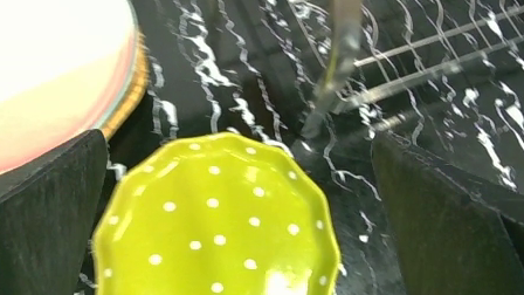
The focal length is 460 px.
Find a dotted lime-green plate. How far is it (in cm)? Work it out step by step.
Position in the image: (216, 254)
Edges: (94, 248), (337, 248)
Apparent size = 337 - 94 = 243 px
True size ≈ 19.5 cm
Depth = focal length × true size / apparent size = 460 × 19.5 / 243 = 36.9 cm
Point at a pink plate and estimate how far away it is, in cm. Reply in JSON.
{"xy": [4, 49], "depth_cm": 35.3}
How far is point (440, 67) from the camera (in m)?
0.478
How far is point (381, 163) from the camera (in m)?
0.142
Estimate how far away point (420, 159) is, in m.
0.114
